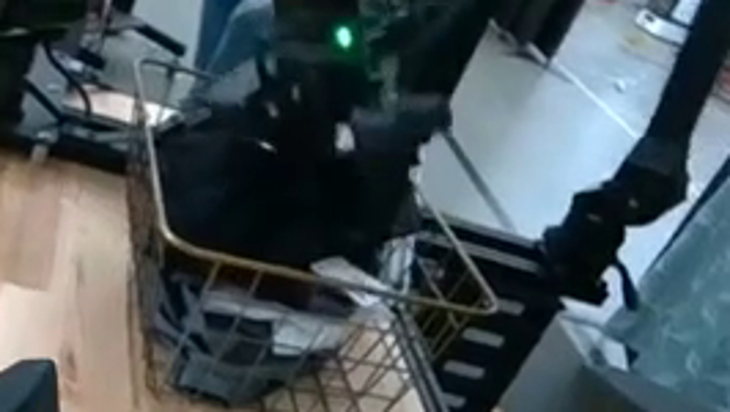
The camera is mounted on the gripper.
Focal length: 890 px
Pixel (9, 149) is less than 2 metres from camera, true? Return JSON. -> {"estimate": true}
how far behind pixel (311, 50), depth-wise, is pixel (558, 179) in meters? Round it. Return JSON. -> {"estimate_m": 3.53}
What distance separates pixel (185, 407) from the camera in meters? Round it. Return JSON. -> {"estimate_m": 0.55}
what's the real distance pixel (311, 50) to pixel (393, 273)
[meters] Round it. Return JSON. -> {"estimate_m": 0.29}
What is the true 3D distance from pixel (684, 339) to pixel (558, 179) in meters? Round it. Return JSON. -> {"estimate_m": 1.43}
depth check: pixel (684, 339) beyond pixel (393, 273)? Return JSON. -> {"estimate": true}
